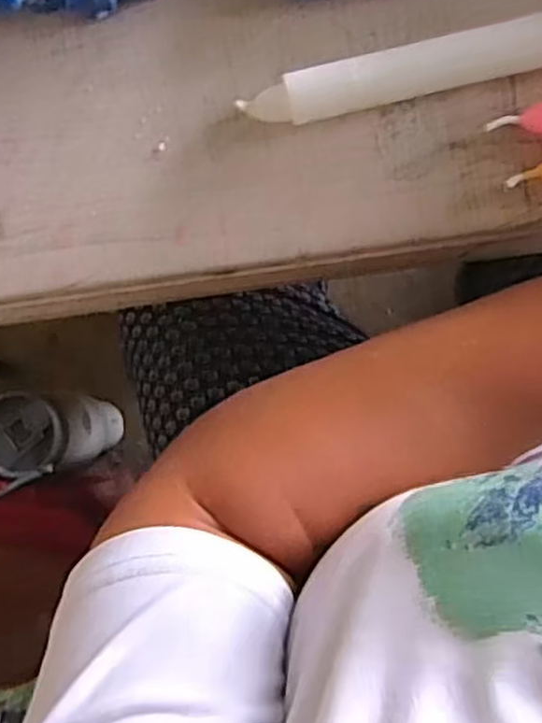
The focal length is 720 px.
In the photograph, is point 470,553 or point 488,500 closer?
point 470,553

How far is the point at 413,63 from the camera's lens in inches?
11.91

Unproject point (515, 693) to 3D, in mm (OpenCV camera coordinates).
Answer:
(59, 80, 181)

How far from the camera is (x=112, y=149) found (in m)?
0.332

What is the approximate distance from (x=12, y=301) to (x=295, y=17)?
188 mm

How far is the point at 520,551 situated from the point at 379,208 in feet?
0.540

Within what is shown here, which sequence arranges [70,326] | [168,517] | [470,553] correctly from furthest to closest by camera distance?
[70,326] > [168,517] > [470,553]

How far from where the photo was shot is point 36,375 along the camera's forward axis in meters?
1.107

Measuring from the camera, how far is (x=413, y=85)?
30.9cm

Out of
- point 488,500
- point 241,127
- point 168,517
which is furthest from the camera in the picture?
point 241,127

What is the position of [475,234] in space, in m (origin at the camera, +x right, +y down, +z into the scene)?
(0.092, -0.058, 0.322)

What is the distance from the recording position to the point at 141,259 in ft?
1.093

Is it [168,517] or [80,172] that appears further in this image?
[80,172]

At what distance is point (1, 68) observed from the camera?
34.1 cm

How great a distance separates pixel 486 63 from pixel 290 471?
0.642 feet

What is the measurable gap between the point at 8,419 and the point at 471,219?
0.645 metres

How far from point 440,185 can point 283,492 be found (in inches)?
6.00

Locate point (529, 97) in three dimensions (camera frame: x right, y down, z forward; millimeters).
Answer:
(116, -119, 316)

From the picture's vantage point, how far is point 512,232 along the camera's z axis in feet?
1.069

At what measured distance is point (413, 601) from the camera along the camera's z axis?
21.0cm

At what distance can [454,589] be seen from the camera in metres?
0.207

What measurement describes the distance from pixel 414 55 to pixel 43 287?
0.197 meters
